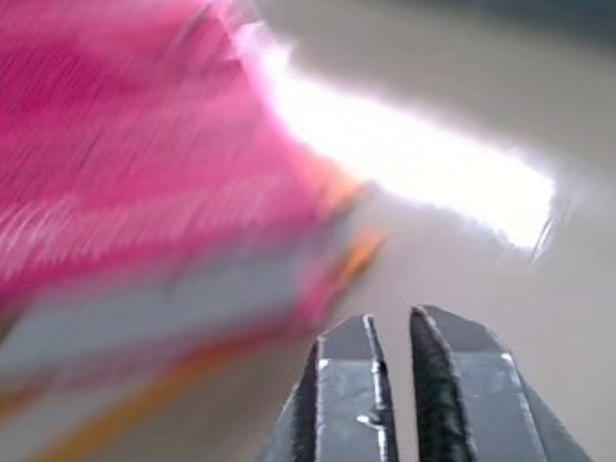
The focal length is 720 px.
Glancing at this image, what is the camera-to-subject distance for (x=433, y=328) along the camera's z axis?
84 mm

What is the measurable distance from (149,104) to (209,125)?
17mm

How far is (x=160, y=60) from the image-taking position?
184mm

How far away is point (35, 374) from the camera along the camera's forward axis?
150 mm

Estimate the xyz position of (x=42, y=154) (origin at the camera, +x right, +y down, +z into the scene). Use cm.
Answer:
(-5.7, -1.6, 15.5)

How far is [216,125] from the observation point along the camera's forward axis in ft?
0.539

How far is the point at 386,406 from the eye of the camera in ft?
0.232

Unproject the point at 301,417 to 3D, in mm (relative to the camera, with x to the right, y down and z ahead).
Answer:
(-1, 19, 72)

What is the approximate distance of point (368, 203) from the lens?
215 mm

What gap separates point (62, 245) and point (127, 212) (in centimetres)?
1.4

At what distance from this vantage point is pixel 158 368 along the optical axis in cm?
16.4

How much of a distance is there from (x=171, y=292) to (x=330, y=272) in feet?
0.186

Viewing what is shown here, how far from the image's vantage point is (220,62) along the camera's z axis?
0.184 meters

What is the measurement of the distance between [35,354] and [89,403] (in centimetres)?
2.1

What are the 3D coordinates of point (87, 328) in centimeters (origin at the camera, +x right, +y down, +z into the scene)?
(-4.4, 2.0, 14.5)

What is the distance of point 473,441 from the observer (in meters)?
0.066
